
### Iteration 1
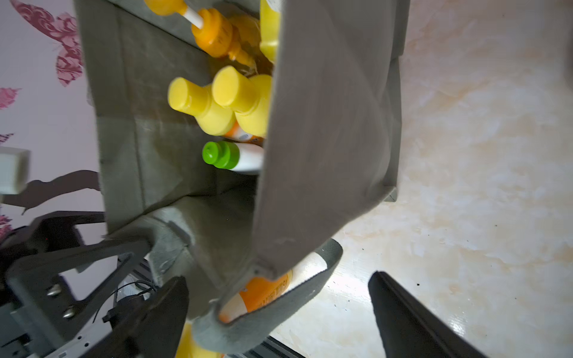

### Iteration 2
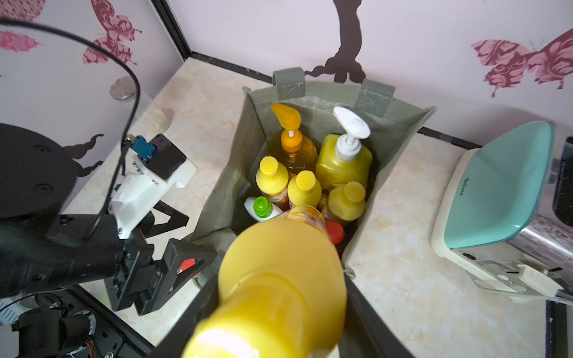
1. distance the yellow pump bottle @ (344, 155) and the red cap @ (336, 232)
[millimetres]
103
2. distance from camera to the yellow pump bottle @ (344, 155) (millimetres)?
291
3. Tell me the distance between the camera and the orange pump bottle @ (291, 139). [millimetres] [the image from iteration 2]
325
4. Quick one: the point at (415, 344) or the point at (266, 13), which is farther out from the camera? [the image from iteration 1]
point at (266, 13)
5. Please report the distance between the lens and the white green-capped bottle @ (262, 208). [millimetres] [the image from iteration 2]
320
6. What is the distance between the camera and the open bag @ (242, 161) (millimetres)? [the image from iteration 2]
309
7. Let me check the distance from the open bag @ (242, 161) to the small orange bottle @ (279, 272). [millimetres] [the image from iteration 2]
251
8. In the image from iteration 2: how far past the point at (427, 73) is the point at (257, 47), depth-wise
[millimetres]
148
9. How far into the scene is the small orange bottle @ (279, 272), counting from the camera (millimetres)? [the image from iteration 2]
69
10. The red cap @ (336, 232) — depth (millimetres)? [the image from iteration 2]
286
